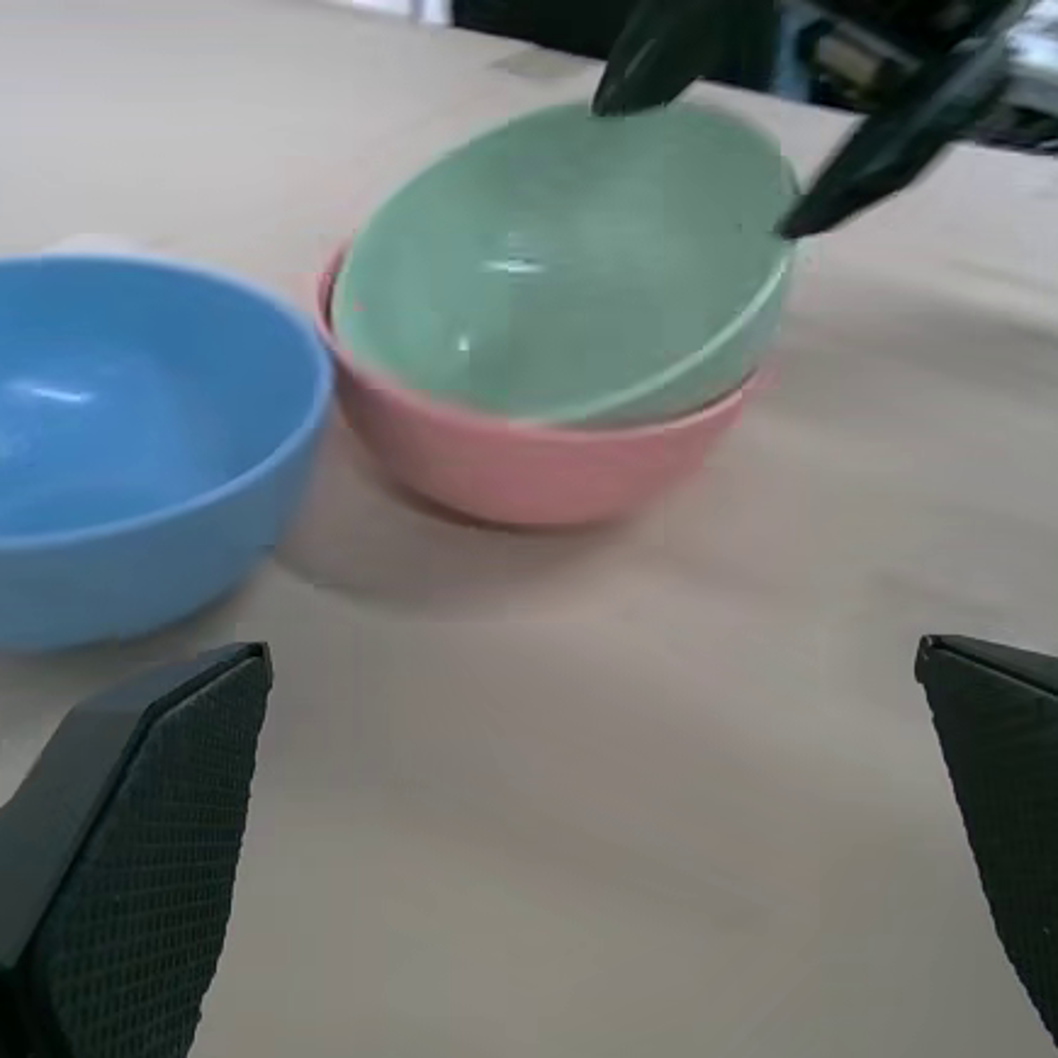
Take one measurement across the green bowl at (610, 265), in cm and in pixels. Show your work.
Actual size ≈ 12.7 cm
Opposite edges: (346, 265), (791, 265)
Size in pixels = 791 − 346 = 445 px
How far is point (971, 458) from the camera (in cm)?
34.3
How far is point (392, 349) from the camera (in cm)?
29.1
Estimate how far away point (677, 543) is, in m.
0.28
